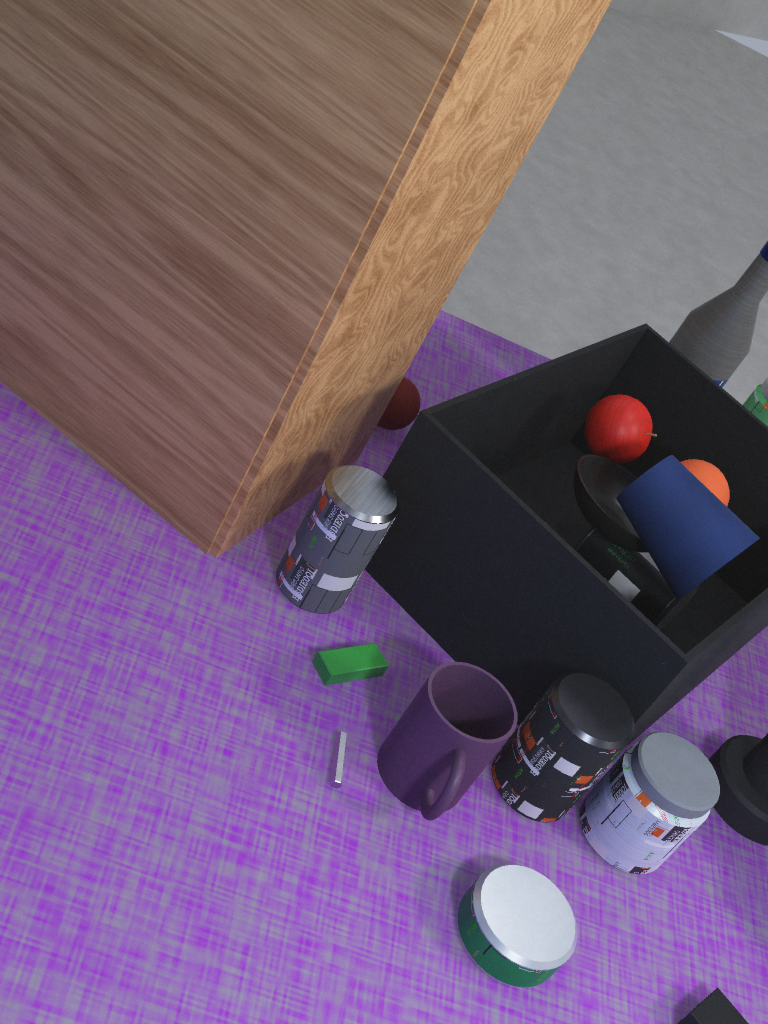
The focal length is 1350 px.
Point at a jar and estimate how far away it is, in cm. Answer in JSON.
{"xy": [649, 802], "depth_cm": 104.4}
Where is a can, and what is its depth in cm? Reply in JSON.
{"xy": [516, 925], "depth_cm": 96.3}
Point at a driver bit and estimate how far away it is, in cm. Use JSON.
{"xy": [338, 760], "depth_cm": 103.8}
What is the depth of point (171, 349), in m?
1.079
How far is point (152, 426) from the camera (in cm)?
112.3
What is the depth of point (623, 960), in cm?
102.7
